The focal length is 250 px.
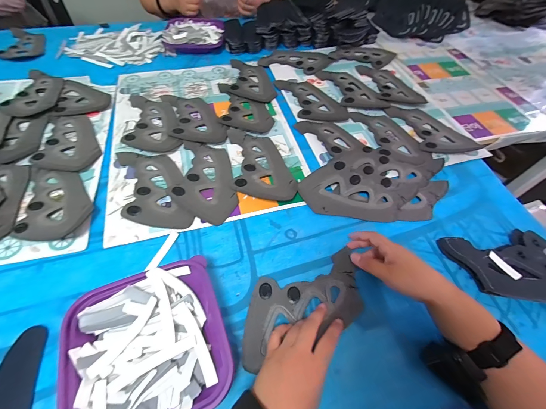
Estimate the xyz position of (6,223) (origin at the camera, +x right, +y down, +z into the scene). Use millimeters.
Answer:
(-450, 32, 431)

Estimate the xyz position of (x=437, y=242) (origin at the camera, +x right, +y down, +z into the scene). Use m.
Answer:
(0.296, 0.069, 0.457)

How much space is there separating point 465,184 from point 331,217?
11.98 inches

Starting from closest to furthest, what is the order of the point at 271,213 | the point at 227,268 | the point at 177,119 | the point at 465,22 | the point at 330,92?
the point at 227,268, the point at 271,213, the point at 177,119, the point at 330,92, the point at 465,22

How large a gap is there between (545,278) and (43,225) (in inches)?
33.07

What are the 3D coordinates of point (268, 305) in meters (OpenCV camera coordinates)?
(-0.006, 0.148, 0.372)

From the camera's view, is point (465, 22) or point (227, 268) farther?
point (465, 22)

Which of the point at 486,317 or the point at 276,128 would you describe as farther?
the point at 276,128

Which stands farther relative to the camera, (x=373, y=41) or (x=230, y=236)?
(x=373, y=41)

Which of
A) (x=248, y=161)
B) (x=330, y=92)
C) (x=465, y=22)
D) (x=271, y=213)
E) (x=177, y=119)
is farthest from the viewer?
(x=465, y=22)

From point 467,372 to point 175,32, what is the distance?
1024mm

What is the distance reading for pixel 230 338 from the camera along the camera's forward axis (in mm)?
349

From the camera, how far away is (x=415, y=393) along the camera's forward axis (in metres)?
0.317

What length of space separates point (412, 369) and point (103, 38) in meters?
1.133

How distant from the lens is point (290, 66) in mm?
771

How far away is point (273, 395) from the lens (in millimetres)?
266

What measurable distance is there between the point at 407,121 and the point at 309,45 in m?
0.462

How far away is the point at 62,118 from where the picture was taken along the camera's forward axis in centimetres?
59.3

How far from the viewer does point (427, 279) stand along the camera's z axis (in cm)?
33.4

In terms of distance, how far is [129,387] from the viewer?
0.964 feet

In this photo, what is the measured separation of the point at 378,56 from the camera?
806mm

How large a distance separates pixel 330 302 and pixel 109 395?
0.967ft

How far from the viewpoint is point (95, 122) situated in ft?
1.948
